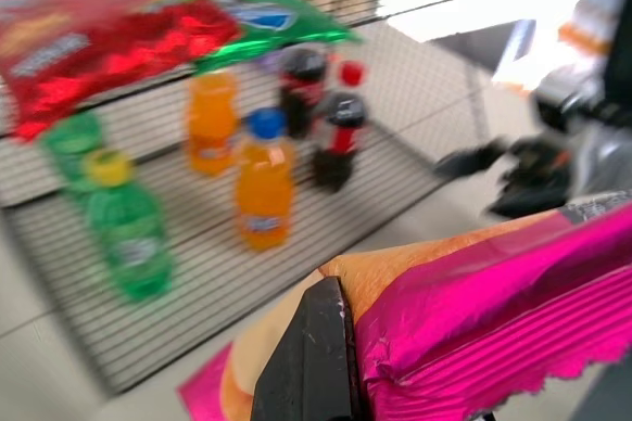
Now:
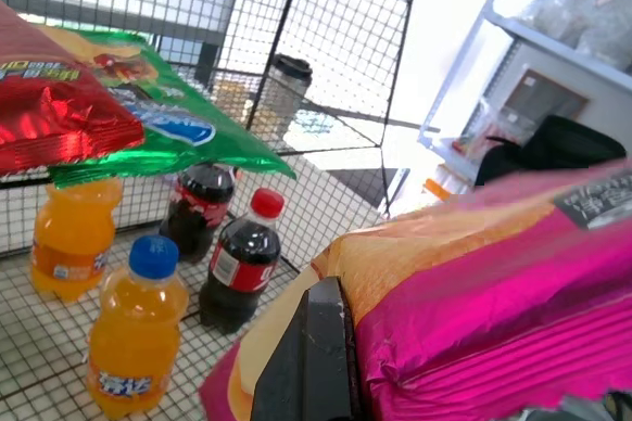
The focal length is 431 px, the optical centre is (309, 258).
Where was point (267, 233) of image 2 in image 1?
[355, 99]
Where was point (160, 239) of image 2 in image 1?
[269, 110]
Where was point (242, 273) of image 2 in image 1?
[337, 138]
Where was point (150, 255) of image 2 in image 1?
[263, 122]
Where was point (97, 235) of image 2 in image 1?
[226, 120]
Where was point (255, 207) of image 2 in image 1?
[343, 78]
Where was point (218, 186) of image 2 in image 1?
[310, 66]
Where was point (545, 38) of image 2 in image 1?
out of view
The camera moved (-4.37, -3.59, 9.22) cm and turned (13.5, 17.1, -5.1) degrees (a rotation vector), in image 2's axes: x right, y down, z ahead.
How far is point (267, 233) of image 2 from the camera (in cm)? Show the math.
Match in image 1: (355, 99)
Lens distortion: small
Without the rotation = (355, 99) rotated by (-13.5, -17.1, 5.1) degrees = (235, 205)
Shift in x = 235 - 267 = -32 px
Pixels from centre = 235 - 309 = -74 px
Depth = (focal length * move right - pixels from centre * move ahead) / shift = (431 * (-4.37) - (-74) * 9.22) / (-32) = (-1883.47 - (-682.28)) / (-32) = -1201.19 / (-32) = 37.5 cm
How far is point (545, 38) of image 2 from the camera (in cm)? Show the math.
Match in image 1: out of view, so can't triangulate
Estimated depth ≈ 130.9 cm
